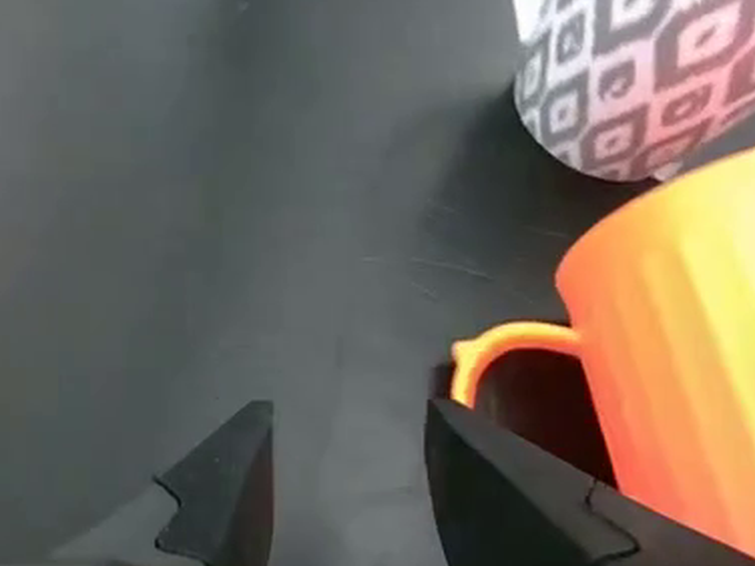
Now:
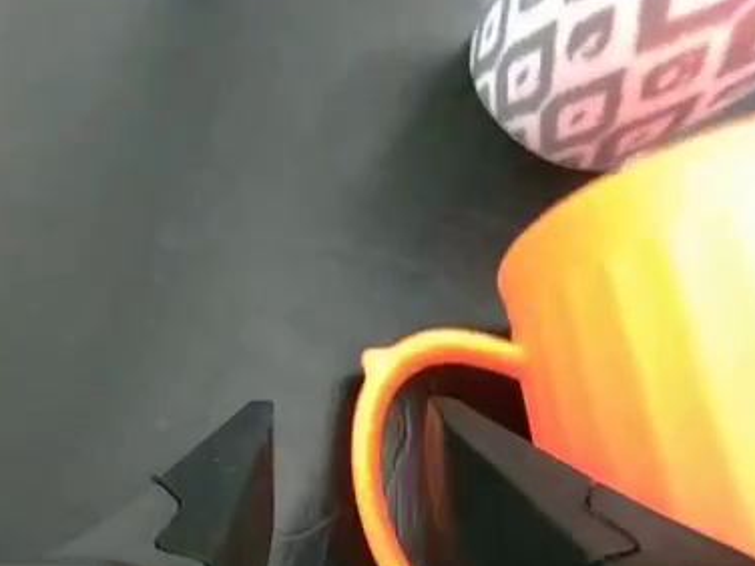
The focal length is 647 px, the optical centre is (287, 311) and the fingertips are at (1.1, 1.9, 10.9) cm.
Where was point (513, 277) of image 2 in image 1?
[569, 278]
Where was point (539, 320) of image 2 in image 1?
[596, 313]
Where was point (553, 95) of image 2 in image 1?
[589, 125]
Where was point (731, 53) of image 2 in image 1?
[732, 87]
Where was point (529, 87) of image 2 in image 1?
[569, 120]
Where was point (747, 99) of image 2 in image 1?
[751, 118]
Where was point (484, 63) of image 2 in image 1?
[529, 102]
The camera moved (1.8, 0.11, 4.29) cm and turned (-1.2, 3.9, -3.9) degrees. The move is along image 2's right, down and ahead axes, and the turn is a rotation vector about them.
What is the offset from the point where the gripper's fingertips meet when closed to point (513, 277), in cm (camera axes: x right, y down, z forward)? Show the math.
Match in image 1: (569, 278)
Lens distortion: small
Without the rotation = (569, 278) rotated by (1.2, -3.9, 3.9) degrees = (520, 283)
Parallax in x = 520 − 513 = 7 px, too small to triangulate
Estimated depth ≈ 12.7 cm
Right of the camera = (x − centre x) × depth / focal length = (513 − 287) × 12.7 / 647 = 4.4 cm
Down from the camera = (y − centre y) × depth / focal length = (277 − 311) × 12.7 / 647 = -0.7 cm
From the fingertips = (right, down, depth) − fingertips = (4.4, -0.7, 12.7) − (1.1, 1.9, 10.9) = (3.3, -2.6, 1.8) cm
Between the fingers? no
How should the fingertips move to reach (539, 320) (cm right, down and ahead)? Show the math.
Match in image 1: (596, 313)
Lens distortion: small
Without the rotation = (596, 313) rotated by (1.2, -3.9, 3.9) degrees = (543, 319)
Parallax in x = 543 − 539 = 4 px, too small to triangulate
Estimated depth ≈ 11.9 cm
Right of the camera = (x − centre x) × depth / focal length = (539 − 287) × 11.9 / 647 = 4.6 cm
Down from the camera = (y − centre y) × depth / focal length = (320 − 311) × 11.9 / 647 = 0.2 cm
From the fingertips = (right, down, depth) − fingertips = (4.6, 0.2, 11.9) − (1.1, 1.9, 10.9) = (3.5, -1.7, 1.0) cm
Between the fingers? no
